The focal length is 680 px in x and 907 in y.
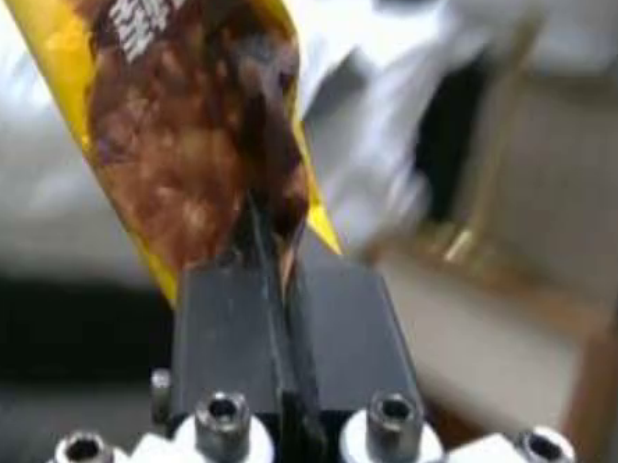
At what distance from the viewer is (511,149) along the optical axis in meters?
1.425

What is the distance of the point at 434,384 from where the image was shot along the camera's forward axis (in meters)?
1.168

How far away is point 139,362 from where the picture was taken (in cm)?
88.5

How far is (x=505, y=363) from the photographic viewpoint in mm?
1101

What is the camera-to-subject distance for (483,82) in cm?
146.2

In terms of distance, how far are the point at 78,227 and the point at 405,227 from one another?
710 millimetres

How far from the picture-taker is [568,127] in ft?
4.497

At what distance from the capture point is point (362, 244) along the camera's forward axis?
120.0 cm

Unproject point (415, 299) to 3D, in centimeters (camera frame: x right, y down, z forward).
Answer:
(17.6, 8.9, 119.0)

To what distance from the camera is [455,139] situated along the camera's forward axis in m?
1.482

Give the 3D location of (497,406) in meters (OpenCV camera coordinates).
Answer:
(0.290, 0.207, 1.104)

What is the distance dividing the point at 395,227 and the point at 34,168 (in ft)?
2.460

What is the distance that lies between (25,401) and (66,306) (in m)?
0.094

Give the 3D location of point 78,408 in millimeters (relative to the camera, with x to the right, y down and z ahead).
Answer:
(-280, 162, 795)

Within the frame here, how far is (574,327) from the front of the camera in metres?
1.050
